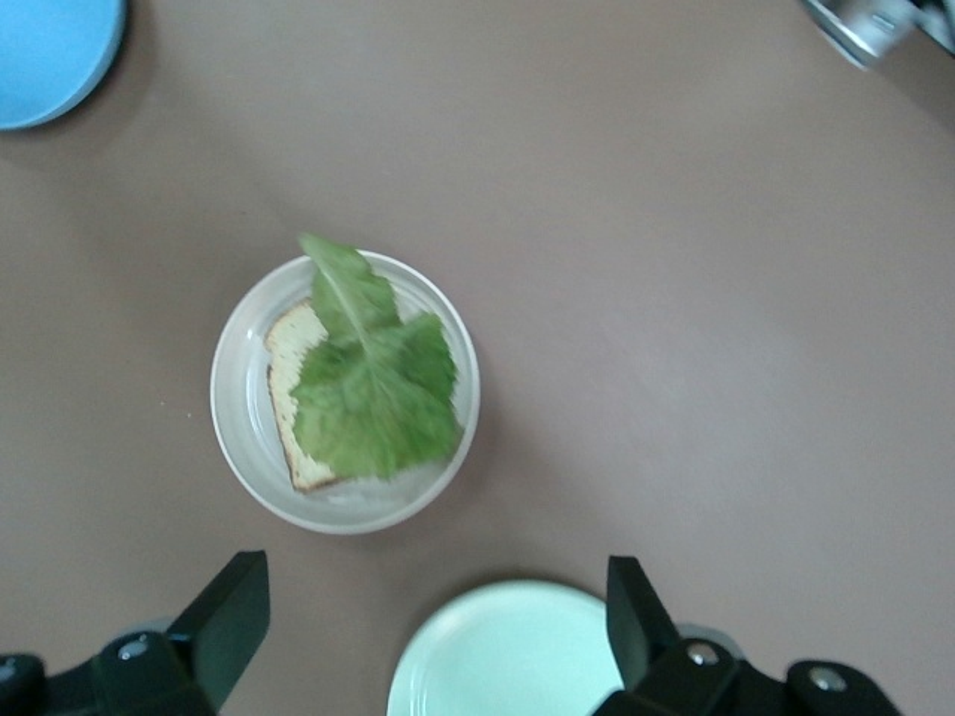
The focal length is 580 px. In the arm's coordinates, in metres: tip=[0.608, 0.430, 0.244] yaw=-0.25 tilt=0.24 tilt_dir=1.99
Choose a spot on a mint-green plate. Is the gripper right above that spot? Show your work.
Mint-green plate: at (512, 648)
Going straight down, the gripper lands at: (515, 468)
Gap right in the picture ≈ -0.004 m
Gap up in the picture ≈ -0.122 m
Picture right, in the arm's axes = (cos(yaw), sin(yaw)) = (cos(-0.25), sin(-0.25)) = (0.969, -0.247)
Picture up, in the arm's axes = (-sin(yaw), cos(yaw)) = (0.247, 0.969)
Move = gap right × picture right + gap up × picture up = -0.004 × (0.969, -0.247) + (-0.122) × (0.247, 0.969) = (-0.034, -0.117) m
Target = tip + move = (0.608, 0.430) + (-0.034, -0.117) = (0.574, 0.313) m
Distance to move = √((-0.034)² + (-0.117)²) = 0.122 m
Lined up (within 0.02 m)? 0.122 ≥ 0.02, so no
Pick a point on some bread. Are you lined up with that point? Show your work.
Bread: at (296, 331)
Going straight down, the gripper lands at: (515, 468)
Gap right in the picture ≈ -0.157 m
Gap up in the picture ≈ 0.100 m
Picture right, in the arm's axes = (cos(yaw), sin(yaw)) = (cos(-0.25), sin(-0.25)) = (0.969, -0.247)
Picture up, in the arm's axes = (-sin(yaw), cos(yaw)) = (0.247, 0.969)
Move = gap right × picture right + gap up × picture up = -0.157 × (0.969, -0.247) + 0.100 × (0.247, 0.969) = (-0.127, 0.136) m
Target = tip + move = (0.608, 0.430) + (-0.127, 0.136) = (0.481, 0.566) m
Distance to move = √((-0.127)² + 0.136²) = 0.186 m
Lined up (within 0.02 m)? 0.186 ≥ 0.02, so no
